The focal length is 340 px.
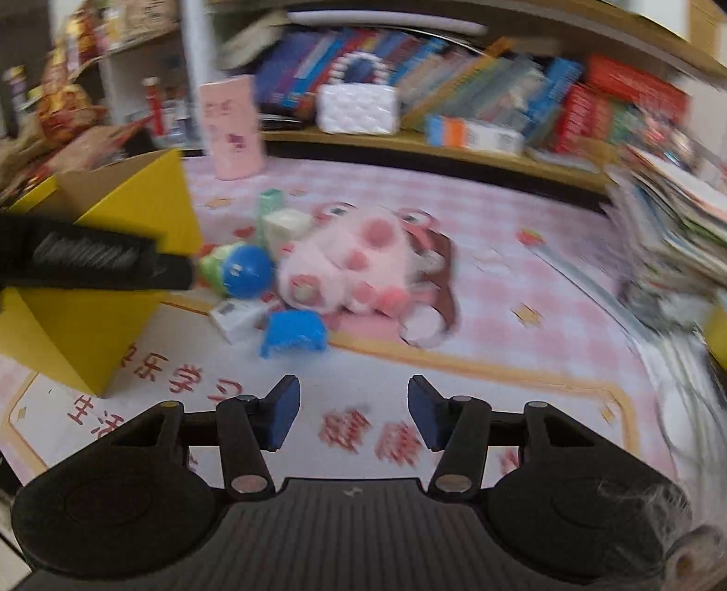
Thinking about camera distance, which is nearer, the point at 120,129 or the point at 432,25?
the point at 432,25

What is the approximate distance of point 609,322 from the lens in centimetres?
27.6

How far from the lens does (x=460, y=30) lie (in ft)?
1.386

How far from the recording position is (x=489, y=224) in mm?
401

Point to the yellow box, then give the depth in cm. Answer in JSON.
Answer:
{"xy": [84, 327], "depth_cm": 19.5}

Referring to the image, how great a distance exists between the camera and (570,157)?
48.8 centimetres

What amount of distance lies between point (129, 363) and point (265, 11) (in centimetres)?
65.5

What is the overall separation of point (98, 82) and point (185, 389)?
99.5 cm

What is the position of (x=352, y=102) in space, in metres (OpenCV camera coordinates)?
(-0.016, -0.312, 0.503)

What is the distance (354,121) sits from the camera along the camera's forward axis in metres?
0.521

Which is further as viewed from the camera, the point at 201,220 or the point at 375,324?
the point at 201,220

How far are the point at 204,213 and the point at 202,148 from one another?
38.6 centimetres

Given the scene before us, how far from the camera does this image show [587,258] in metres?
0.354

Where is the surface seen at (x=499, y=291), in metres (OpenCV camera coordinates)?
(0.127, -0.004, 0.308)

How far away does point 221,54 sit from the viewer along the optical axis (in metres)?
0.512

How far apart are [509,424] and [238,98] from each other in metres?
0.525

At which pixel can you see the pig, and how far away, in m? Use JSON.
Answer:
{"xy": [345, 266], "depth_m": 0.253}

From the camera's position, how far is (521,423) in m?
0.082

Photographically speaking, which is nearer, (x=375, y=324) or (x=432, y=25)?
(x=375, y=324)
